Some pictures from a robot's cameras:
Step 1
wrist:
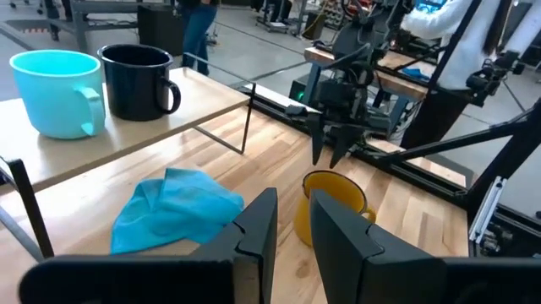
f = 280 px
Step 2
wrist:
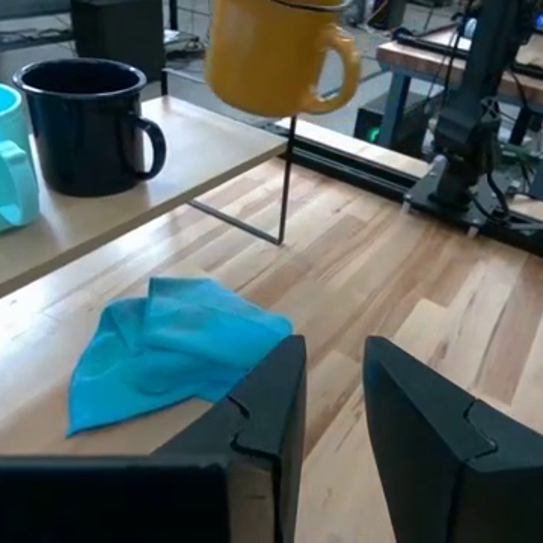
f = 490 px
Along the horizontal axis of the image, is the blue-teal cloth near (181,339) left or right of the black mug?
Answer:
right
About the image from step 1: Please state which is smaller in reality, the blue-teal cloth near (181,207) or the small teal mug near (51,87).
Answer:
small teal mug
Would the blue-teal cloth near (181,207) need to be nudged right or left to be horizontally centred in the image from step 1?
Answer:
right
